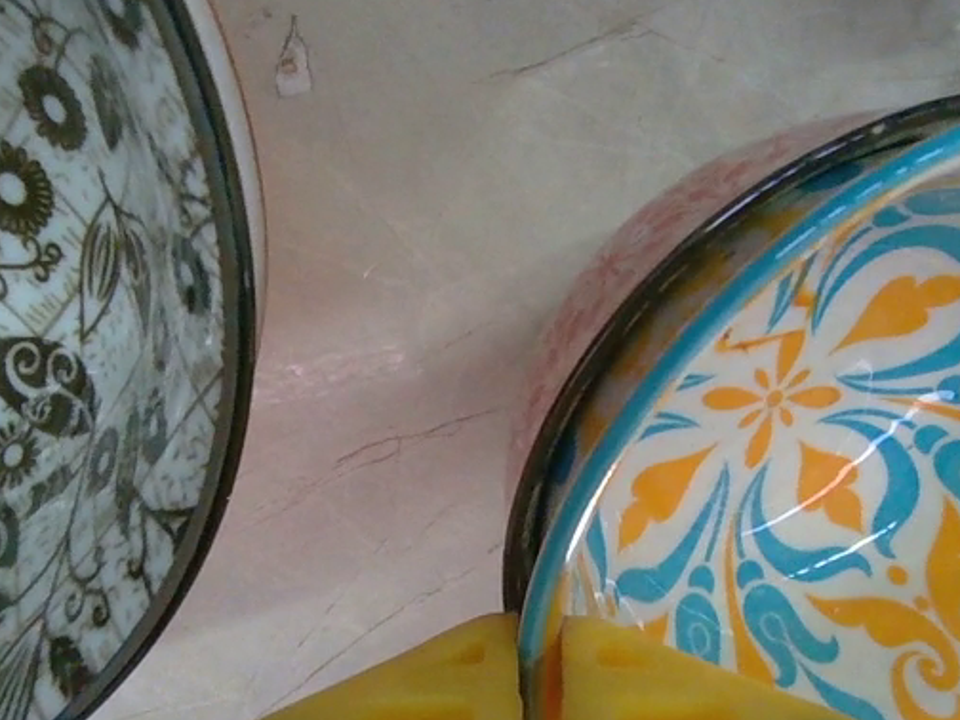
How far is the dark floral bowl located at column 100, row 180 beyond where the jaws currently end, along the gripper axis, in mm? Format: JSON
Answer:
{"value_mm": 17}
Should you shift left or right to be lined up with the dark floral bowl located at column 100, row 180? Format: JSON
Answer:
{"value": "left"}
